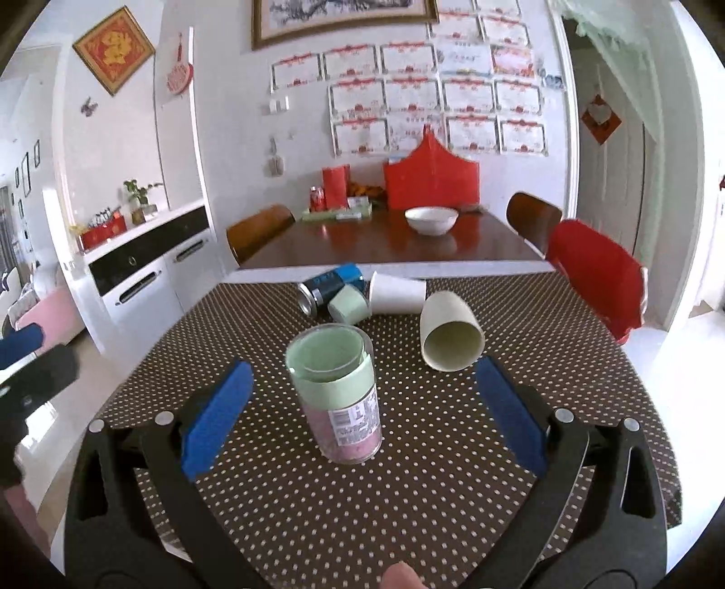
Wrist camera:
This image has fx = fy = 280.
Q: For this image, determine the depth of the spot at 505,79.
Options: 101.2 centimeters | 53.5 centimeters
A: 101.2 centimeters
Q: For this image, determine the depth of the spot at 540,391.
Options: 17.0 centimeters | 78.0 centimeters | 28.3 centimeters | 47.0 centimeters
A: 28.3 centimeters
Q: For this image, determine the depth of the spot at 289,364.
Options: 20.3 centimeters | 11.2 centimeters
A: 20.3 centimeters
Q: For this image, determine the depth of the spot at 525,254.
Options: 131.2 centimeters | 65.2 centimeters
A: 65.2 centimeters
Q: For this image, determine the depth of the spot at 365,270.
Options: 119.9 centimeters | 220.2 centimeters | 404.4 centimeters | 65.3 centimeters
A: 65.3 centimeters
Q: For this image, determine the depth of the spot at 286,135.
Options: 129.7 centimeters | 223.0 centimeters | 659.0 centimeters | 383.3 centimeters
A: 129.7 centimeters
